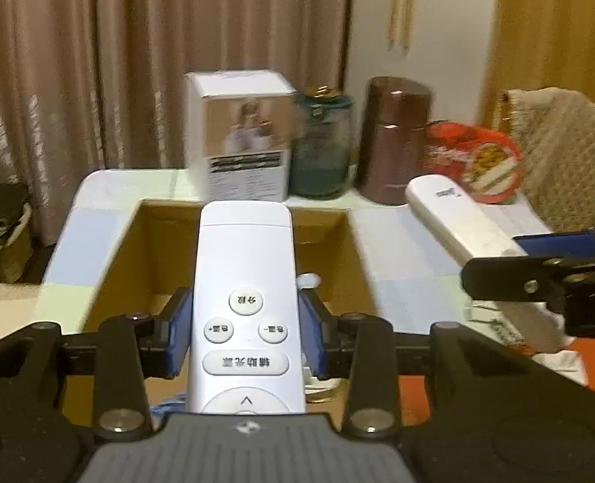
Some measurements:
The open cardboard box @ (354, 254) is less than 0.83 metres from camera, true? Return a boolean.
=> true
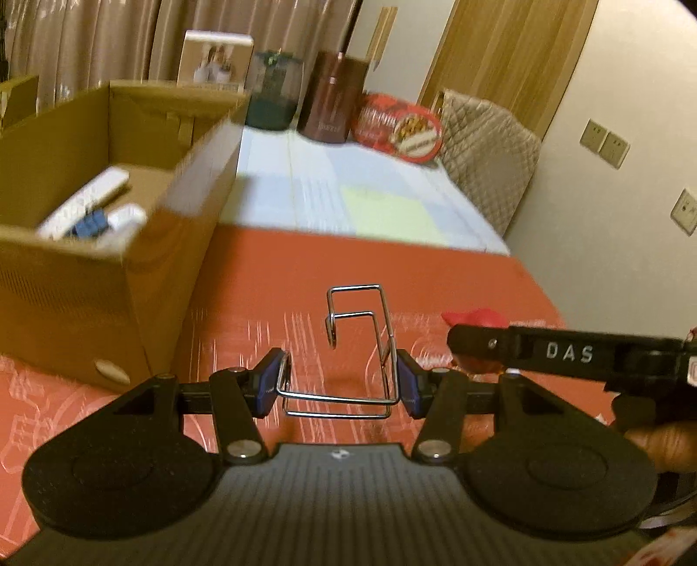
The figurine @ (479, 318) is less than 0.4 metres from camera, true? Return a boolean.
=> true
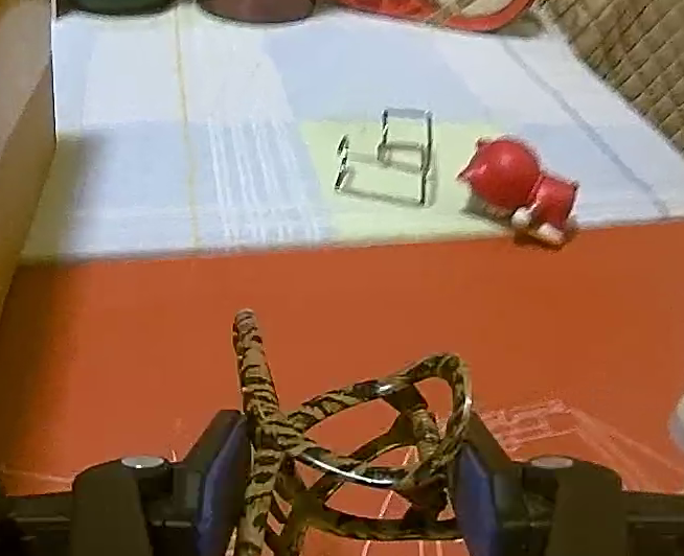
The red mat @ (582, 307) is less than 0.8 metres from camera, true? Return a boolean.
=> true
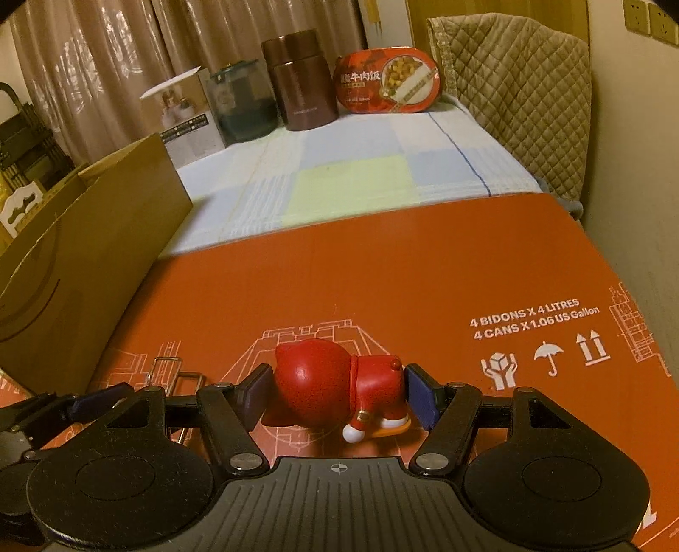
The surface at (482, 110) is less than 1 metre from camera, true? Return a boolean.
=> true
